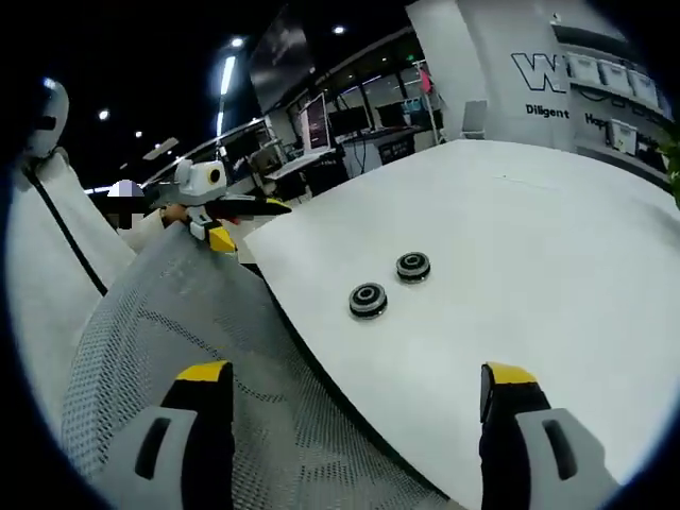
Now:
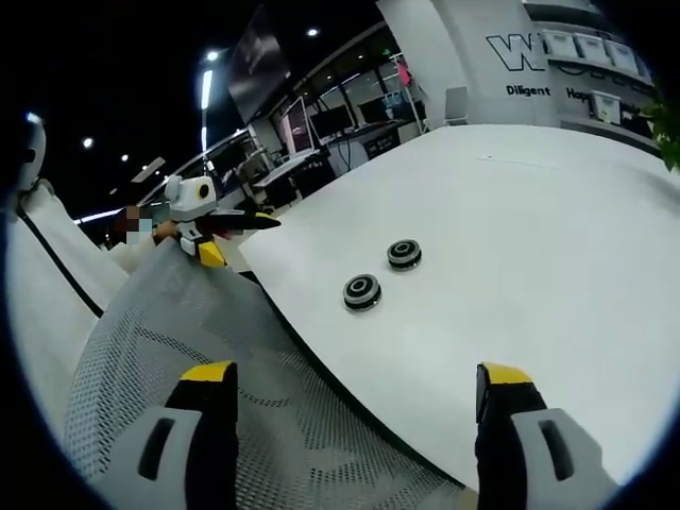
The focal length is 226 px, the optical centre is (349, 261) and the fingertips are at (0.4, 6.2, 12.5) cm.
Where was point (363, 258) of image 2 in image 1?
[372, 265]
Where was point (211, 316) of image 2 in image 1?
[215, 304]
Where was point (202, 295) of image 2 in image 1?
[207, 283]
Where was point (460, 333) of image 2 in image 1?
[464, 346]
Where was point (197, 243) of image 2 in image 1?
[206, 228]
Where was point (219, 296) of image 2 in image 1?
[224, 286]
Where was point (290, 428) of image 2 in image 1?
[283, 424]
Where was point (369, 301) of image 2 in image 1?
[375, 310]
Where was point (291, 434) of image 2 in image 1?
[284, 430]
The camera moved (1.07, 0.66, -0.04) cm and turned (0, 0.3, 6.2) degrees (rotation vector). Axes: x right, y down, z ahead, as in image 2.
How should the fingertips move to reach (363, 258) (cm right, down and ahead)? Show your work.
In image 1: (372, 265)
Lens distortion: small
With the camera's turn undone = (372, 265) rotated by (0, -0.3, -6.2) degrees = (371, 263)
Disparity in x = 371 - 363 = 8 px, too small to triangulate
Estimated depth ≈ 32.4 cm
Right of the camera = (x - centre x) * depth / focal length = (363 - 349) * 32.4 / 226 = 2.0 cm
Down from the camera = (y - centre y) * depth / focal length = (258 - 261) * 32.4 / 226 = -0.4 cm
From the fingertips = (right, down, depth) - fingertips = (2.0, -0.4, 32.4) - (0.4, 6.2, 12.5) = (1.6, -6.6, 19.9) cm
Would the fingertips close on that exact spot? no
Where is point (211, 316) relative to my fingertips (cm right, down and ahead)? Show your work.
In image 1: (215, 304)
Lens distortion: too large to triangulate
Estimated depth ≈ 24.2 cm
Right of the camera ≈ -17.3 cm
Down from the camera ≈ 6.9 cm
From the fingertips = (right, down, depth) - fingertips = (-17.3, 6.9, 24.2) - (0.4, 6.2, 12.5) = (-17.7, 0.7, 11.7) cm
Would the fingertips close on that exact spot? no
